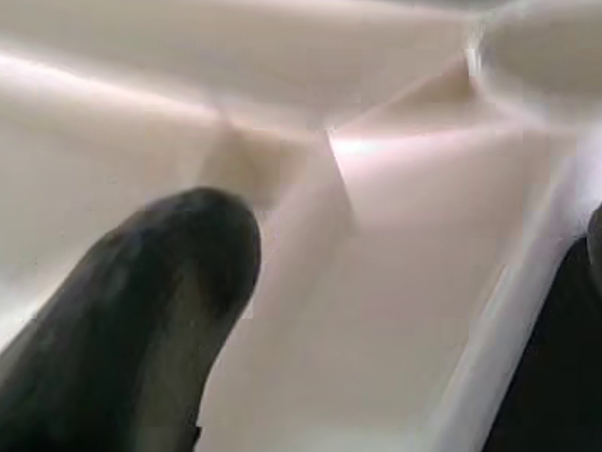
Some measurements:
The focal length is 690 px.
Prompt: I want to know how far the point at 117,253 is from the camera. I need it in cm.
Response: Roughly 7.6 centimeters.

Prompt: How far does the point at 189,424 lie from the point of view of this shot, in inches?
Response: Roughly 3.3 inches.

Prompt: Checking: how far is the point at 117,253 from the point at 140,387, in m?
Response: Roughly 0.015 meters.

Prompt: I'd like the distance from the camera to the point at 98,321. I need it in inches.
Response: Roughly 2.6 inches.

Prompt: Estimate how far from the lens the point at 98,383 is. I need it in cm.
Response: Roughly 6.3 centimeters.

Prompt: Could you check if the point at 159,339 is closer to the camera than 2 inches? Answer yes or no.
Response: No.

